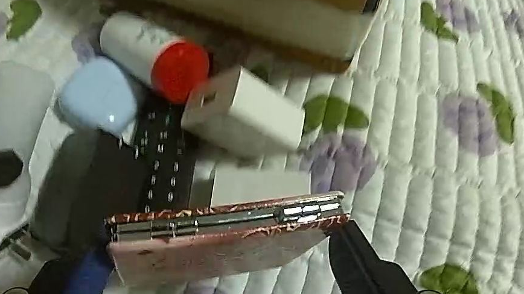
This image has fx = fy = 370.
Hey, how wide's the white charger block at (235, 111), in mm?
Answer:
Approximately 64 millimeters.
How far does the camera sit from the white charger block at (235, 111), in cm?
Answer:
Approximately 17.9 centimeters.
